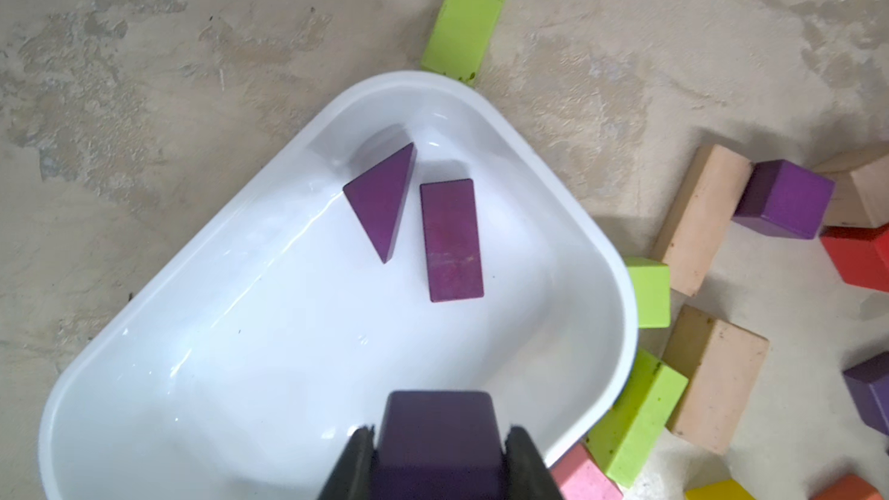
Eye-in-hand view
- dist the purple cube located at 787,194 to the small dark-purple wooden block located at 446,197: 167 millimetres.
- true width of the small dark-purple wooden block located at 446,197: 27 millimetres.
